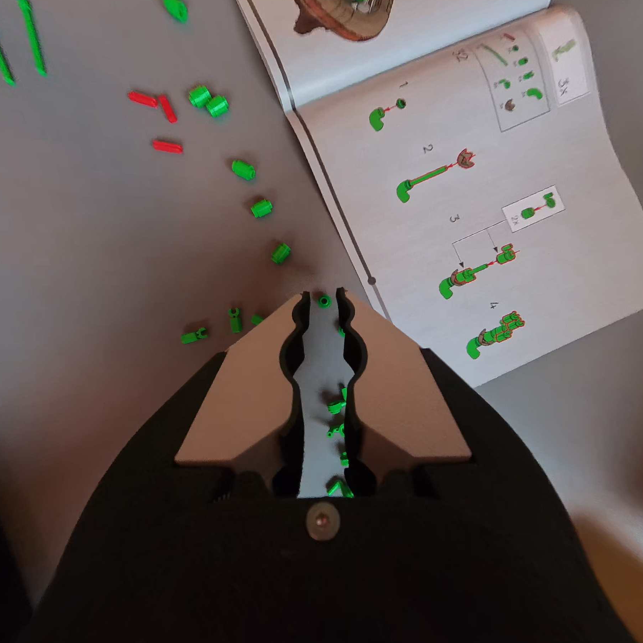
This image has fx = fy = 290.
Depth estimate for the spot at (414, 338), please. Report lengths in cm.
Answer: 16.9
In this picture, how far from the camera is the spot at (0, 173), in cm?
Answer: 17.0
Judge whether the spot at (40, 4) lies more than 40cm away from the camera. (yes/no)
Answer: no
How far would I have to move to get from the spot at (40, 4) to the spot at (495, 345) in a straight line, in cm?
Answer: 33.5
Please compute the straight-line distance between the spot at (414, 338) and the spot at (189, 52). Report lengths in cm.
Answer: 21.6
